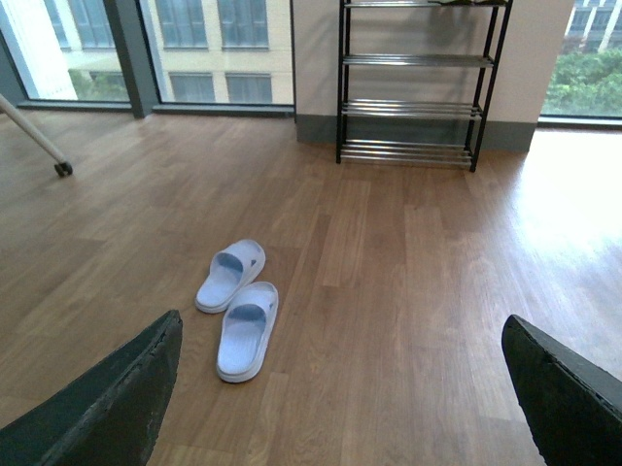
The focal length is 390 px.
**I'm trying to figure out if the spot at <427, 449> or the spot at <492, 338> is closer to the camera. Which?**
The spot at <427, 449>

**Now find how far the spot at <427, 449> is from the spot at <334, 286>.**
39.0 centimeters

**which is deeper the spot at <284, 345> or the spot at <128, 93>**
The spot at <128, 93>

**Does the camera see the spot at <454, 92> at a greater distance than the spot at <390, 322>? Write 1 for yes and 0 for no.**
1

